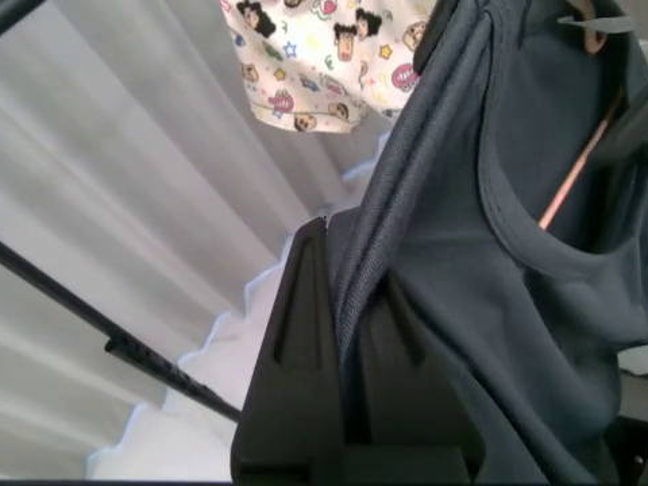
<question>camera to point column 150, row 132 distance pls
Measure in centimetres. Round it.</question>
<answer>It's 117 centimetres away.</answer>
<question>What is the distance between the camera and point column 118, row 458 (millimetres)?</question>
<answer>1412 millimetres, roughly.</answer>
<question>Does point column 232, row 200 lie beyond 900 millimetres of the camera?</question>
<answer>yes</answer>
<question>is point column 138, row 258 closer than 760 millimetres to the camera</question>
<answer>no</answer>
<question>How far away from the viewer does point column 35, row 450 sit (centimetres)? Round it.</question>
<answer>128 centimetres, roughly.</answer>
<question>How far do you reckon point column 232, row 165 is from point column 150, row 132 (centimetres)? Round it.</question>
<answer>Somewhere around 30 centimetres.</answer>
